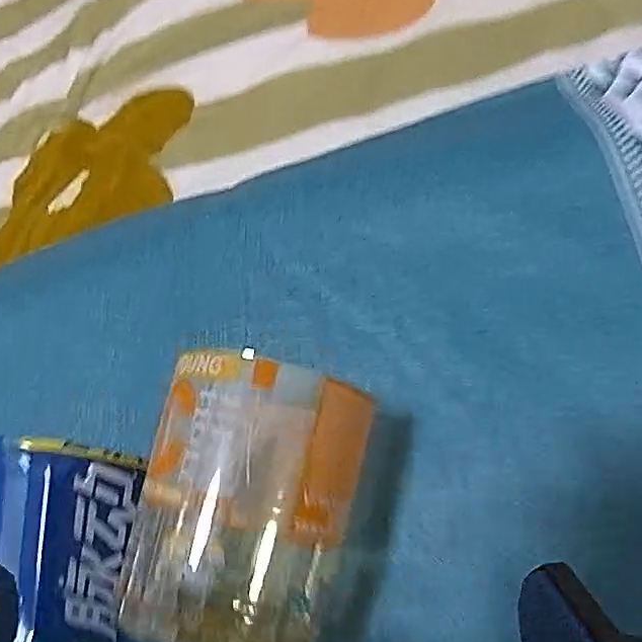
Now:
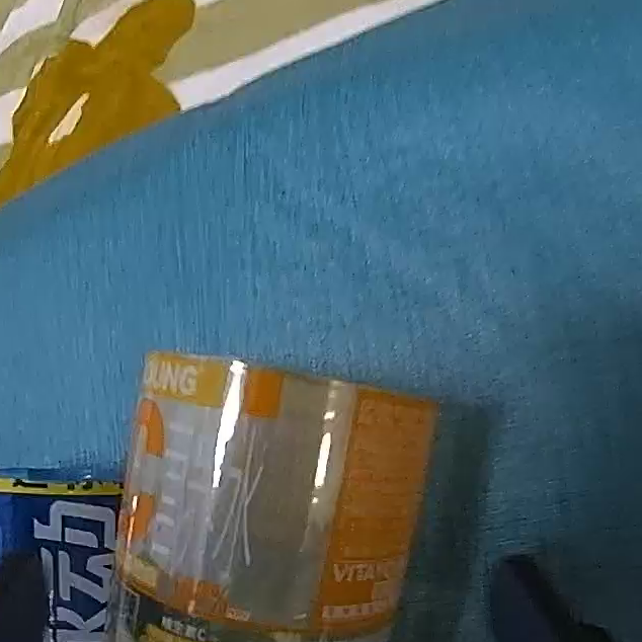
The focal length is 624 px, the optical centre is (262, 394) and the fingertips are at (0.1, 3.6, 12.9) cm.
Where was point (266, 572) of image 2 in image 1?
[260, 496]
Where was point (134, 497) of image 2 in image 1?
[164, 449]
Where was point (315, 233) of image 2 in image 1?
[293, 294]
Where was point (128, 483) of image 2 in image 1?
[157, 444]
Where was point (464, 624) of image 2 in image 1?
[390, 578]
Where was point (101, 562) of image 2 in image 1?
[119, 517]
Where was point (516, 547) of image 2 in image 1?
[432, 516]
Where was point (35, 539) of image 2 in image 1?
[74, 489]
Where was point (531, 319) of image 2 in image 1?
[446, 359]
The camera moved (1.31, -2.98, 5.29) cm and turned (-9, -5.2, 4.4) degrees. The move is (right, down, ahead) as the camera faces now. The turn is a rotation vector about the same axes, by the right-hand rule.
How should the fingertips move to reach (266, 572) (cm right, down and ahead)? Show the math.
Match in image 1: (260, 496)
Lens distortion: small
With the camera's turn undone = (260, 496) rotated by (9, 5.2, -4.4) degrees = (321, 395)
Shift in y = 395 − 572 = -177 px
Pixels from centre = 395 − 394 = 1 px
Depth = (focal length × move down − pixels from centre × move ahead) / shift = (624 × (-2.98) − 1 × 5.29) / (-177) = (-1859.52 − 5.29) / (-177) = -1864.81 / (-177) = 10.5 cm
Right of the camera = (x − centre x) × depth / focal length = (266 − 262) × 10.5 / 624 = 0.1 cm
Down from the camera = (y − centre y) × depth / focal length = (572 − 394) × 10.5 / 624 = 3.0 cm
From the fingertips = (right, down, depth) − fingertips = (0.1, 3.0, 10.5) − (0.1, 3.6, 12.9) = (0.0, -0.6, -2.4) cm
Is that point where the fingertips would close? maybe
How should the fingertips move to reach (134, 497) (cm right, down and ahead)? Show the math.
Match in image 1: (164, 449)
Lens distortion: small
With the camera's turn undone = (164, 449) rotated by (9, 5.2, -4.4) degrees = (222, 356)
Shift in y = 356 − 497 = -141 px
Pixels from centre = 356 − 394 = -38 px
Depth = (focal length × move down − pixels from centre × move ahead) / shift = (624 × (-2.98) − (-38) × 5.29) / (-141) = (-1859.52 − (-201.02)) / (-141) = -1658.5 / (-141) = 11.8 cm
Right of the camera = (x − centre x) × depth / focal length = (134 − 262) × 11.8 / 624 = -2.4 cm
Down from the camera = (y − centre y) × depth / focal length = (497 − 394) × 11.8 / 624 = 1.9 cm
From the fingertips = (right, down, depth) − fingertips = (-2.4, 1.9, 11.8) − (0.1, 3.6, 12.9) = (-2.5, -1.7, -1.1) cm
Is that point where the fingertips would close? no
